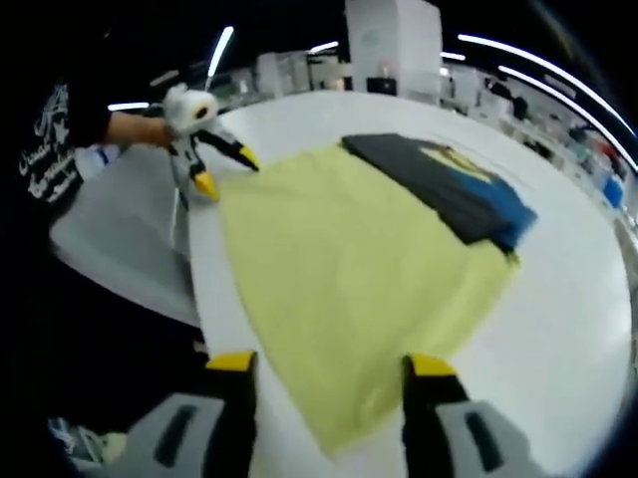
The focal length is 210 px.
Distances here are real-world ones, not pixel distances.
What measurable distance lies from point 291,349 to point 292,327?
17 mm

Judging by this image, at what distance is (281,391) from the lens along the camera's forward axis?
114 millimetres

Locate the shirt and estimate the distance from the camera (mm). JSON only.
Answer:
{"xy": [449, 190], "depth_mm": 235}

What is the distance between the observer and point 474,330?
124 millimetres

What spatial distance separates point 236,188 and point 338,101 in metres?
0.913

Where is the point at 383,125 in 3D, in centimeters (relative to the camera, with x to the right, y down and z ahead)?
(15.1, -35.4, 46.3)

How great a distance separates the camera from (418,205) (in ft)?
0.726

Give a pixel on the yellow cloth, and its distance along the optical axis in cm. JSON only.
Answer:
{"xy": [349, 270], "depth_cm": 17.2}

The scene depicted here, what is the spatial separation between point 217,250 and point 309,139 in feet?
1.084

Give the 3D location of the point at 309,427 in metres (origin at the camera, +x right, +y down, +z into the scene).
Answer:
(-0.010, 0.104, 0.097)

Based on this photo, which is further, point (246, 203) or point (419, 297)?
point (246, 203)

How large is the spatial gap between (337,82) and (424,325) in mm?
6065

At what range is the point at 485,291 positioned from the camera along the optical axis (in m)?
0.141

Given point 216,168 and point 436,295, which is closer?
point 436,295

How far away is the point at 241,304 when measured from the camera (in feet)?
0.523

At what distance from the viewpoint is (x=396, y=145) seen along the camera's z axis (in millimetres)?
341

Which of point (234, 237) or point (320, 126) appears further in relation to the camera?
point (320, 126)

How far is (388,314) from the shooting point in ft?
0.469

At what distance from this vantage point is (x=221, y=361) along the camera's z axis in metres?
0.088
